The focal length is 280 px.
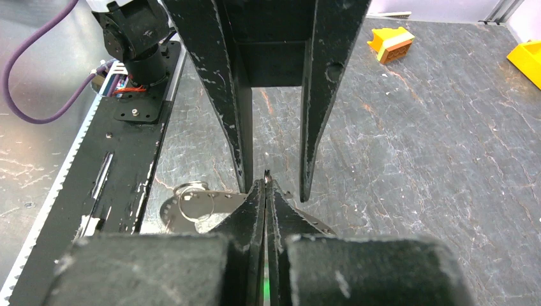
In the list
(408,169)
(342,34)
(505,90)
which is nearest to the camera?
(342,34)

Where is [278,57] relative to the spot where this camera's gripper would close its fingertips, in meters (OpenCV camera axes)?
(0.007, -0.072, 0.007)

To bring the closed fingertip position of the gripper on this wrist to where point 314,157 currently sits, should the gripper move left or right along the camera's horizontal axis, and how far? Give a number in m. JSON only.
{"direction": "right", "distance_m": 0.027}

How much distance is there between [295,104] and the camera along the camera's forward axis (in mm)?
476

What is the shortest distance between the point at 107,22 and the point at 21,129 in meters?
0.226

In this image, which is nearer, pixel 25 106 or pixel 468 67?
pixel 25 106

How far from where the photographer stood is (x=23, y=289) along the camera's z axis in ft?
1.020

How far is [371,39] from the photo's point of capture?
0.578 metres

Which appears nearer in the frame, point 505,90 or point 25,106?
point 25,106

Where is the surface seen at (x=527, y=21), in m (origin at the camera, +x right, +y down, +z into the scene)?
(0.580, -0.297, 0.616)

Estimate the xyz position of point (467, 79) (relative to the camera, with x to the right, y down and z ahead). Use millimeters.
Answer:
(385, -144, 529)

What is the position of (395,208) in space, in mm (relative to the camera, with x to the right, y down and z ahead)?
(177, 76, 385)

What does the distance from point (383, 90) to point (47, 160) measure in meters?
0.554

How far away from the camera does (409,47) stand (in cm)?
57.1

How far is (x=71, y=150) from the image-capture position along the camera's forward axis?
407 millimetres

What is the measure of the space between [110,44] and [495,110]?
637 millimetres

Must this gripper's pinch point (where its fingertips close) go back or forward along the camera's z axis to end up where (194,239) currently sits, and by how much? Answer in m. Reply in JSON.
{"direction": "back", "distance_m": 0.116}

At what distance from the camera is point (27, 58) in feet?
1.653

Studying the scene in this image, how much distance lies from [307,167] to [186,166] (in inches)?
11.31

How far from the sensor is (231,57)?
126mm

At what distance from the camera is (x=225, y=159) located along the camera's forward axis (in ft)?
1.358

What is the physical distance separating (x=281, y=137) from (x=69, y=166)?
0.313 metres

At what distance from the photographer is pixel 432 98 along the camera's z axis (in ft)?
1.634

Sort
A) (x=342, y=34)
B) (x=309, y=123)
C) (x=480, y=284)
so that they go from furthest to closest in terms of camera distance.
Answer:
(x=480, y=284)
(x=309, y=123)
(x=342, y=34)

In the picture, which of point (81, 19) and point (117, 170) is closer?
point (117, 170)

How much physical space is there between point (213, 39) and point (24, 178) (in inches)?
16.59

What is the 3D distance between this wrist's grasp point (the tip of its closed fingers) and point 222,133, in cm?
30.1
